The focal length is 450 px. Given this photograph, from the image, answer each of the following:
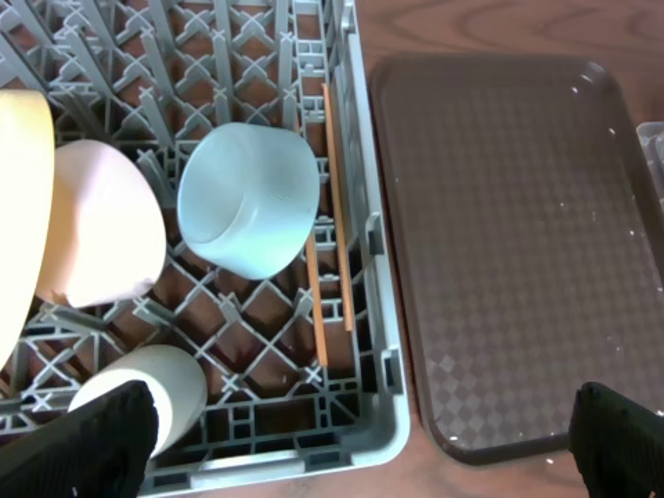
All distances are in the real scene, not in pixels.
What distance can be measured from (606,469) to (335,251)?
0.333 m

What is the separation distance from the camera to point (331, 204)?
0.422 metres

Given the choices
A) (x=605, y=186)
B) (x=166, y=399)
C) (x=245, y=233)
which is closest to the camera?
(x=166, y=399)

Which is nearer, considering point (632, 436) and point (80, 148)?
point (632, 436)

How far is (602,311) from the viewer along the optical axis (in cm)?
42.8

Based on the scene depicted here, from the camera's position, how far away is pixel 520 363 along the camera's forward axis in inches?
15.92

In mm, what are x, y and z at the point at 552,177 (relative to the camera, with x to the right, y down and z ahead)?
(235, -76, 464)

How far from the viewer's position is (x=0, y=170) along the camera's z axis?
0.771ft

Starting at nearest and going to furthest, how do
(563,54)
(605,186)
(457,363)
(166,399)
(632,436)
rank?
(632,436) → (166,399) → (457,363) → (605,186) → (563,54)

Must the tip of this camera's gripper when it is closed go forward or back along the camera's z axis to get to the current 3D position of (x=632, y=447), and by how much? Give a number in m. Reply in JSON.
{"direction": "back", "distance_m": 0.026}

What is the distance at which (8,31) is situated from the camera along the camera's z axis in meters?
0.428

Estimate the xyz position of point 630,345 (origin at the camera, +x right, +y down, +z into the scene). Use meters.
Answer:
(0.293, 0.095, 0.422)

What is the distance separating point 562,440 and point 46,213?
42.7 cm

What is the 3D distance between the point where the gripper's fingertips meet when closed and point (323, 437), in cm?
28.2

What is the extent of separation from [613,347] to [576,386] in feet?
0.190

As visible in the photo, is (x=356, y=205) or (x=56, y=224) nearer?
(x=56, y=224)

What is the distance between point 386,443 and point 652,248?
37.2 centimetres

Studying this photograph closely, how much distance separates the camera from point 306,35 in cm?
46.2

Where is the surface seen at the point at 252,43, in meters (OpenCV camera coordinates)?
(-0.079, -0.206, 0.454)

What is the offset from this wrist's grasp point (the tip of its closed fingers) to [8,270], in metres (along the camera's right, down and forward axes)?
(-0.165, -0.023, 0.135)

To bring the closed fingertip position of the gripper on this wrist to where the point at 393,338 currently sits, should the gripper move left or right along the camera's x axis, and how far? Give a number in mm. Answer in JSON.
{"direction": "right", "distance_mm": 37}

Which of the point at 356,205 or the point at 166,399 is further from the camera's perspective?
the point at 356,205

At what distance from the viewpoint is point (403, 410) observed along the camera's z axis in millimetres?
288

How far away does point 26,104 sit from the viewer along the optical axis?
26.0 cm

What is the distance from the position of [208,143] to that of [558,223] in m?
0.347

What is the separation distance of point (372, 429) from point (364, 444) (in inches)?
0.90

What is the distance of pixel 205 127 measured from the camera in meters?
0.418
